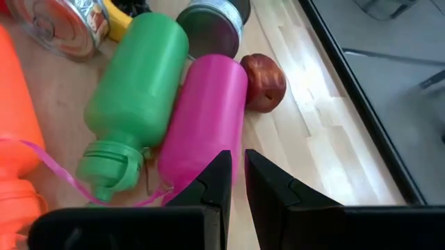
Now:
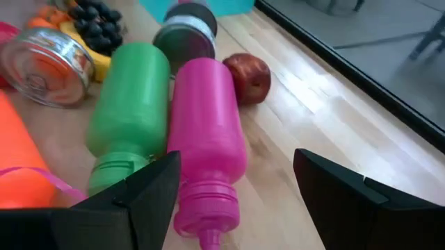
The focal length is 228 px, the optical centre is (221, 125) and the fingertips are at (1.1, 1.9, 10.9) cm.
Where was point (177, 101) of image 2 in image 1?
[186, 97]
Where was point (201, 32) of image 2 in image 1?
[231, 23]
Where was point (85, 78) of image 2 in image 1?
[98, 37]
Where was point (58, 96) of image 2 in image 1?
[65, 46]
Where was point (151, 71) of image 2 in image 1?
[167, 56]
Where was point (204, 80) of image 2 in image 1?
[218, 83]
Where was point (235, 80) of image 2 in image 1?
[249, 85]
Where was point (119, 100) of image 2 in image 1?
[128, 84]
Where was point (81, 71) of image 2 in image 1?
[94, 30]
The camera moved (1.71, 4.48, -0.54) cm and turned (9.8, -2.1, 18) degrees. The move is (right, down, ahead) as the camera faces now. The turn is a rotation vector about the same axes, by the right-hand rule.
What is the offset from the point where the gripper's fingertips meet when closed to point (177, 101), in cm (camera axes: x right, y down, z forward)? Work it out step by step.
In image 1: (186, 97)
Lens distortion: small
Corrected for the turn = (186, 97) rotated by (-9.8, 2.1, -18) degrees = (194, 146)
Disparity in y = 146 − 101 = 45 px
Pixels from centre = 146 − 125 = 21 px
Depth = (focal length × move down − pixels from centre × move ahead) / disparity = (228 × 4.48 − 21 × (-0.54)) / 45 = (1021.44 − (-11.34)) / 45 = 1032.78 / 45 = 23.0 cm
Right of the camera = (x − centre x) × depth / focal length = (177 − 221) × 23.0 / 228 = -4.4 cm
Down from the camera = (y − centre y) × depth / focal length = (101 − 125) × 23.0 / 228 = -2.4 cm
Offset = (right, down, depth) − fingertips = (-4.4, -2.4, 23.0) − (1.1, 1.9, 10.9) = (-5.5, -4.3, 12.1) cm
Between the fingers? no
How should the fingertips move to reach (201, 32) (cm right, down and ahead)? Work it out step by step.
In image 1: (231, 23)
Lens distortion: small
Corrected for the turn = (231, 23) rotated by (-9.8, 2.1, -18) degrees = (214, 67)
Disparity in y = 67 − 32 = 35 px
Pixels from centre = 67 − 125 = -58 px
Depth = (focal length × move down − pixels from centre × move ahead) / disparity = (228 × 4.48 − (-58) × (-0.54)) / 35 = (1021.44 − 31.32) / 35 = 990.12 / 35 = 28.3 cm
Right of the camera = (x − centre x) × depth / focal length = (201 − 221) × 28.3 / 228 = -2.5 cm
Down from the camera = (y − centre y) × depth / focal length = (32 − 125) × 28.3 / 228 = -11.5 cm
Offset = (right, down, depth) − fingertips = (-2.5, -11.5, 28.3) − (1.1, 1.9, 10.9) = (-3.6, -13.4, 17.4) cm
Between the fingers? no
